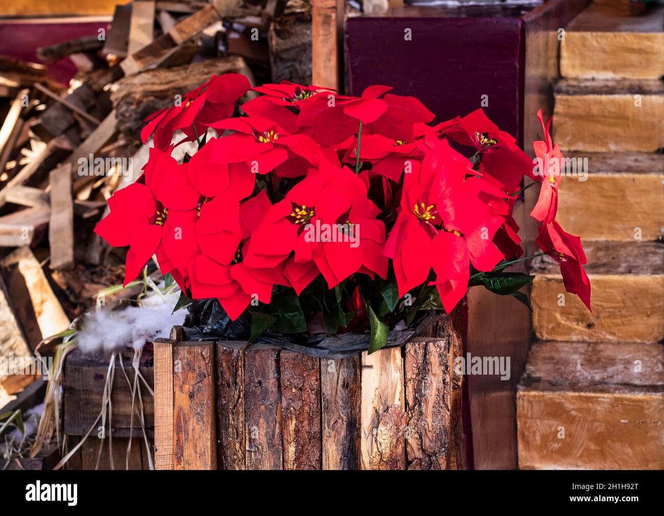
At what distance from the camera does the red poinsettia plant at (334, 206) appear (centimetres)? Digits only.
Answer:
144.3
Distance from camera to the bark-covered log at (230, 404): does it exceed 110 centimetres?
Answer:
yes
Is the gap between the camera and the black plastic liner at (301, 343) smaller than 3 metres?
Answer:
yes
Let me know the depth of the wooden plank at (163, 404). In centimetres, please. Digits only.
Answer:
164.6
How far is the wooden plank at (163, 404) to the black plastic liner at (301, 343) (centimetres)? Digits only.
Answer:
24.0
